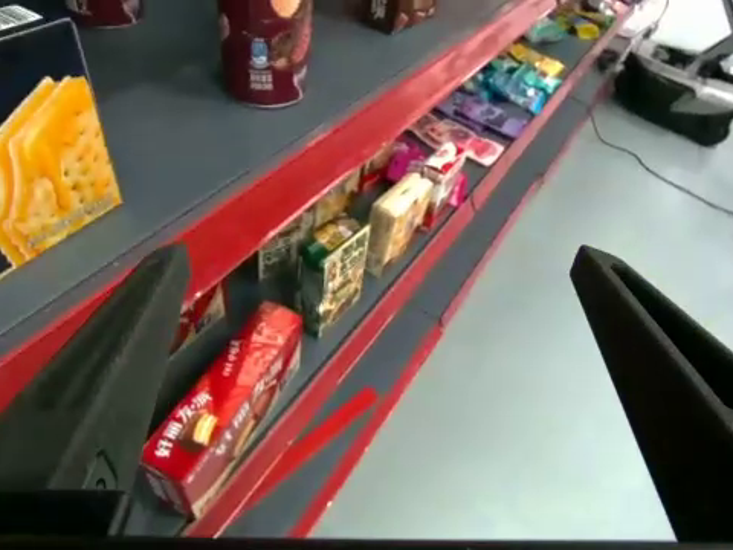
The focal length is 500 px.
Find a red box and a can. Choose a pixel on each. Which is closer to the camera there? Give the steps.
Red box: at (196, 443), depth ≈ 49.0 cm
Can: at (264, 25), depth ≈ 32.3 cm
Depths: 32.3 < 49.0
Answer: can
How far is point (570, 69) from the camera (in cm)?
106.2
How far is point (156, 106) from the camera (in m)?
0.349
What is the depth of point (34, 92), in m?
0.214
